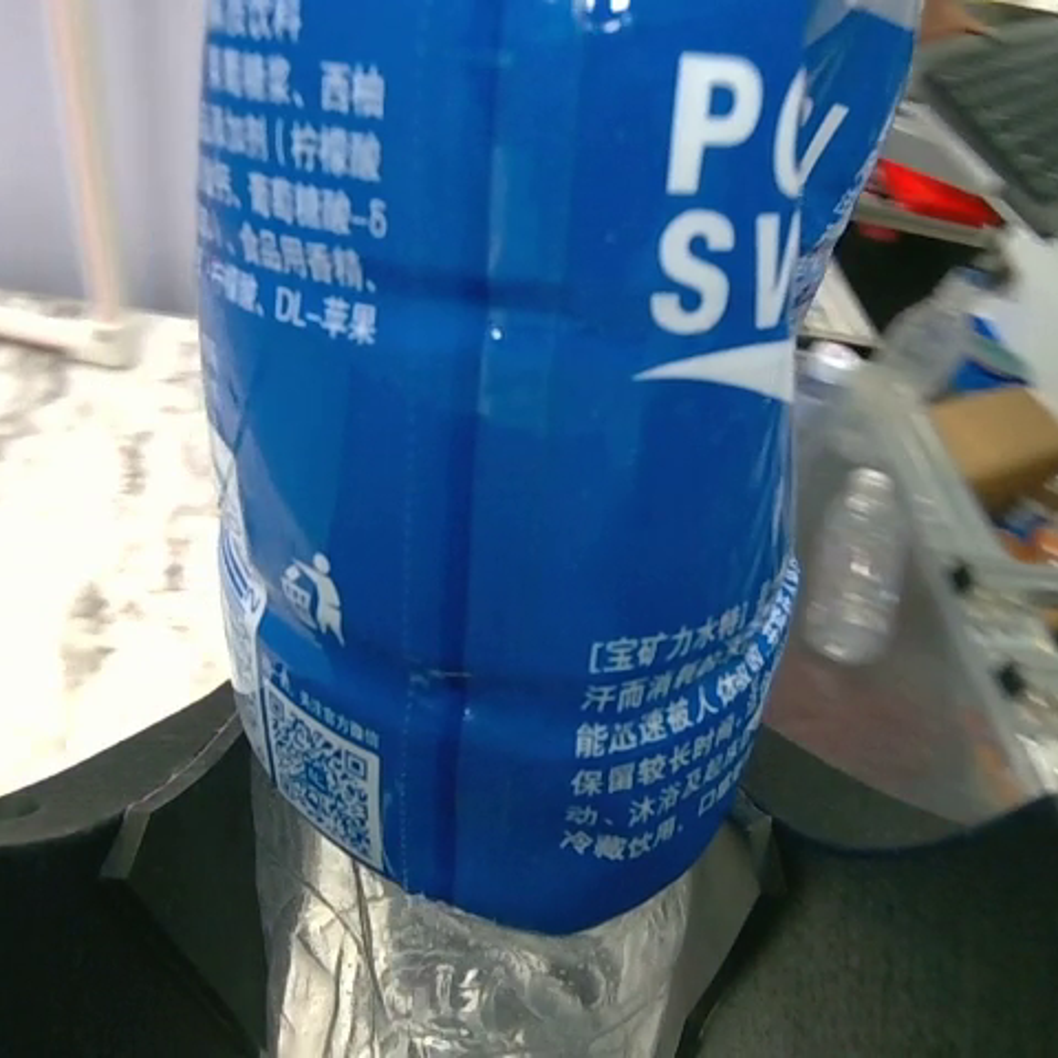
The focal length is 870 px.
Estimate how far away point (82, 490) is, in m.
0.645
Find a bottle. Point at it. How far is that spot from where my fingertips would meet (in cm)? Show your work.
Where the fingertips would meet: at (475, 649), depth ≈ 14.9 cm
Bottle: at (856, 578), depth ≈ 72.3 cm
Ahead = object depth - fingertip depth = 72.3 - 14.9 = 57.4 cm
Right of the fingertips ≈ 29.4 cm
Down from the fingertips ≈ 1.4 cm
Distance = sqrt(ahead^2 + right^2 + down^2) = sqrt(57.4^2 + 29.4^2 + 1.4^2) = 64.5 cm
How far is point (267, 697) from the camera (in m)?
0.078
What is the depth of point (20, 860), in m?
0.054
